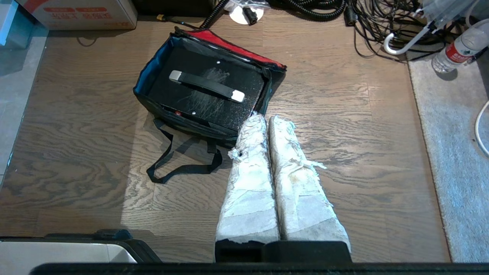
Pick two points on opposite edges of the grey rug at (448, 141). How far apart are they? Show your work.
Actual size ≈ 48.6 cm
Opposite edges: (448, 74), (448, 246)
Apparent size = 246 - 74 = 172 px
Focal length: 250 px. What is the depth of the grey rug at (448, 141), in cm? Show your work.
Distance = focal length × actual size / apparent size = 250 × 48.6 / 172 = 70.6 cm
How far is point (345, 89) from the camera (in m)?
0.723
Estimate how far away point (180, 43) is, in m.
0.615
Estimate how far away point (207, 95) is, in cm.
57.2
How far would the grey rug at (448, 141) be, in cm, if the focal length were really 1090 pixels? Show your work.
Distance = focal length × actual size / apparent size = 1090 × 48.6 / 172 = 308.0 cm
